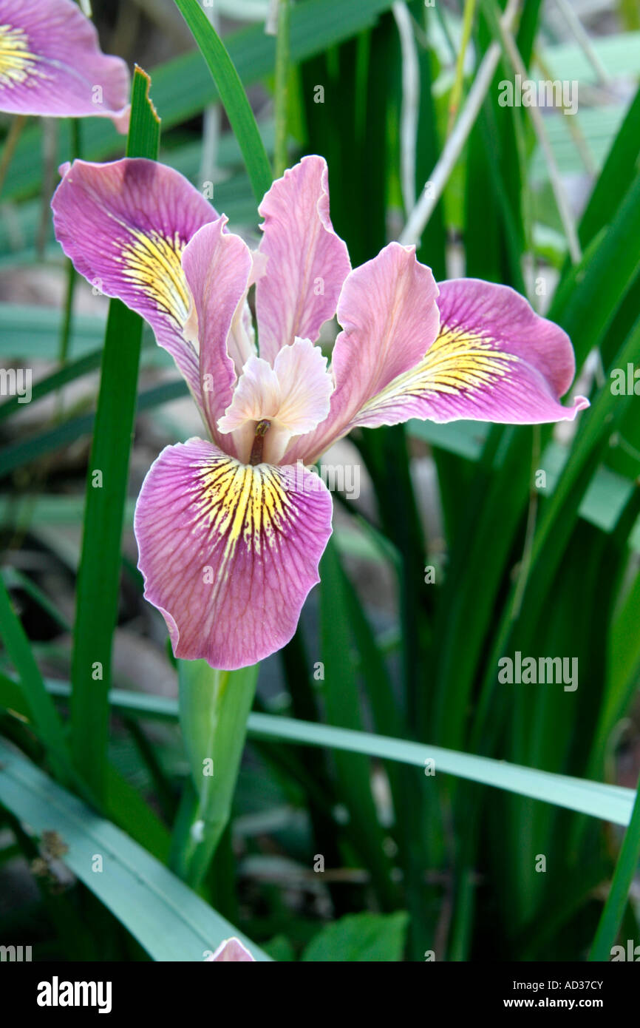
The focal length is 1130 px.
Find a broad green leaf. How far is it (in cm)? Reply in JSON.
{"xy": [107, 500], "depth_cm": 17.4}
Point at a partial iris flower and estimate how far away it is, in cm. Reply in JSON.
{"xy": [282, 379], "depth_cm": 15.7}
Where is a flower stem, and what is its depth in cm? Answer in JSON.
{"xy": [210, 756], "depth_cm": 17.4}
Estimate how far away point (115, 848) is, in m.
0.183
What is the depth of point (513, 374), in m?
0.169
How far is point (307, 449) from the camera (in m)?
0.165
